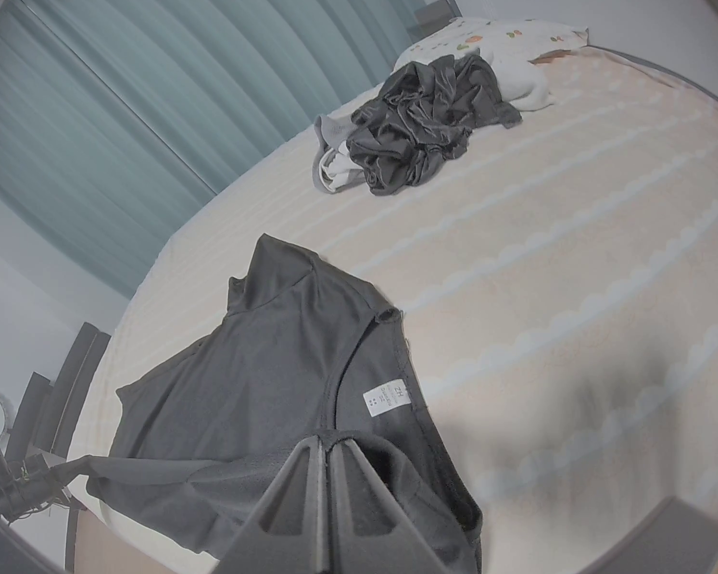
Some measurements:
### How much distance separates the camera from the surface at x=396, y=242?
That's 28.5 cm.

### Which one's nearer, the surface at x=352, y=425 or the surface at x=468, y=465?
The closer one is the surface at x=468, y=465.

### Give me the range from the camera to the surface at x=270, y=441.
Roughly 18.4 cm.

